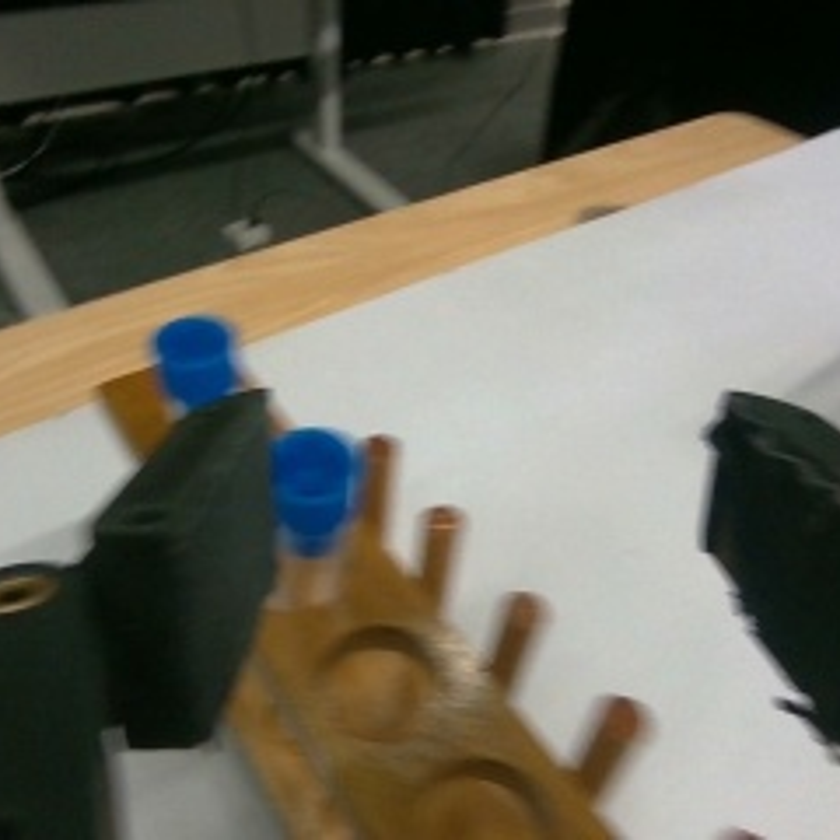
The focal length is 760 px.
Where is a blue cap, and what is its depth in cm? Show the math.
Position in the image: (194, 341)
Opposite edges: (160, 365), (233, 358)
Apparent size = sqrt((233 - 160)^2 + (365 - 358)^2) = 73 px
Actual size: about 1.4 cm
Depth = focal length * actual size / apparent size = 760 * 1.4 / 73 = 14.6 cm
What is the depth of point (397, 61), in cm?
231.8
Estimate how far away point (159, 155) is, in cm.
178.1
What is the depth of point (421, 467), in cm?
29.1
